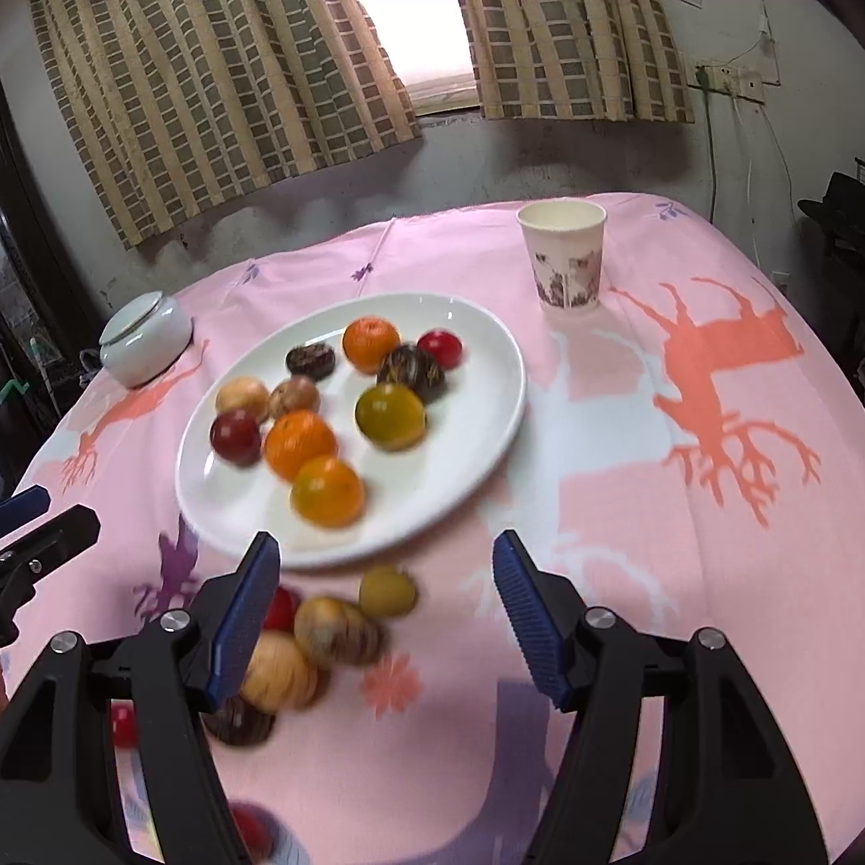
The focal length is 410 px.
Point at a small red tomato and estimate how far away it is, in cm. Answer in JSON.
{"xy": [440, 343], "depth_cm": 28.1}
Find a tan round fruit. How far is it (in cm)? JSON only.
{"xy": [281, 677], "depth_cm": 15.2}
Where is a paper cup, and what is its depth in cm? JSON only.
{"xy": [561, 229], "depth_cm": 24.1}
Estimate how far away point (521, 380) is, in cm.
22.9
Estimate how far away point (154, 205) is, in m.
0.84
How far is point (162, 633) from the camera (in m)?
0.07
